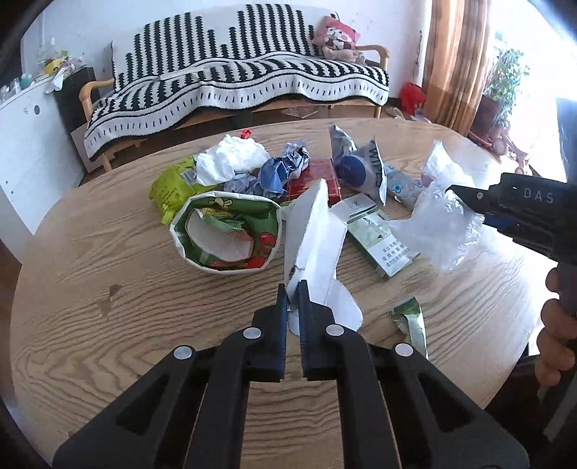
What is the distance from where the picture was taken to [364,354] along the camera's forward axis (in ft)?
0.204

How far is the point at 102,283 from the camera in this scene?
182mm

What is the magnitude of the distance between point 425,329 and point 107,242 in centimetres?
37.8

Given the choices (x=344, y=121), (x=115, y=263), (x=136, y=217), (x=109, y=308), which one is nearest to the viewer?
(x=109, y=308)

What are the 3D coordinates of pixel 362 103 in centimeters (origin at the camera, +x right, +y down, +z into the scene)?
(43.4, -77.4, 109.9)

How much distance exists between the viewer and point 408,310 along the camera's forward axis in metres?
0.170

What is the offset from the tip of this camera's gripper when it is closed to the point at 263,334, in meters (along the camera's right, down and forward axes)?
(-0.010, 0.002, -0.055)

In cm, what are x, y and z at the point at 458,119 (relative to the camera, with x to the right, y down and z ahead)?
(160.5, -108.9, 142.7)

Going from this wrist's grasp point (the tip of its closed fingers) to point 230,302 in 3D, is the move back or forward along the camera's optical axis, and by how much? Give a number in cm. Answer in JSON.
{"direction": "forward", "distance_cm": 5.3}

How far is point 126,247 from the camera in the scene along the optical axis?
21.5 cm

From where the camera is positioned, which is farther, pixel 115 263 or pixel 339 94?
pixel 339 94

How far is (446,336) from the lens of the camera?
0.516 feet

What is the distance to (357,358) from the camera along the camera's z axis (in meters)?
0.061

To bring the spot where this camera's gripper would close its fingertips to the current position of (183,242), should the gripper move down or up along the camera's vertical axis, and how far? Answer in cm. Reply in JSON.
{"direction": "up", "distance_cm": 2.8}

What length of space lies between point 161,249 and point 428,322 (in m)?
0.287

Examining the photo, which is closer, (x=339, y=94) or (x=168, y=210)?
(x=168, y=210)

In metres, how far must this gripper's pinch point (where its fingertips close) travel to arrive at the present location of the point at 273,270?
0.076

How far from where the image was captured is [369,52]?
1023mm

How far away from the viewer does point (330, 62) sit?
3.091ft

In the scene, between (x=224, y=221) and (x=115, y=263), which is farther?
(x=115, y=263)

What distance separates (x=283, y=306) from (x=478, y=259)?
277 millimetres

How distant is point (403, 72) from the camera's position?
5.451 ft

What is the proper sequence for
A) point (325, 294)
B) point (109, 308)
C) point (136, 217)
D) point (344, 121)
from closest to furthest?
point (325, 294)
point (109, 308)
point (136, 217)
point (344, 121)

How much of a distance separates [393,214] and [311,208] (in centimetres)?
16.5

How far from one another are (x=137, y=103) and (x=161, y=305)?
97.3cm

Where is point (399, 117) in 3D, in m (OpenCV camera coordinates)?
(1.005, -1.061, 1.643)

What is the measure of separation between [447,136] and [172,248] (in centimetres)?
70.4
